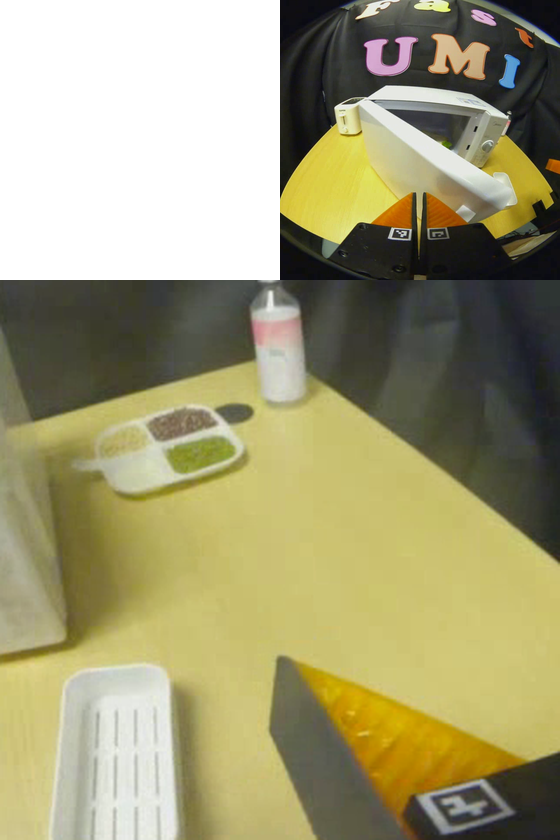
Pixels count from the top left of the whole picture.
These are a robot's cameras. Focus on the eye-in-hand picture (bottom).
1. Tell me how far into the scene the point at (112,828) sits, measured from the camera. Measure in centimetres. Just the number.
29.8
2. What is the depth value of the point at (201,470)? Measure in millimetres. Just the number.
575
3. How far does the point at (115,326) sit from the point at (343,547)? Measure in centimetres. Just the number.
46.8
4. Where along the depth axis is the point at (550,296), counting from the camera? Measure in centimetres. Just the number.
68.7
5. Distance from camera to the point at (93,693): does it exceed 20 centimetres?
yes
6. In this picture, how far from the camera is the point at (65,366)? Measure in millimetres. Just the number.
674
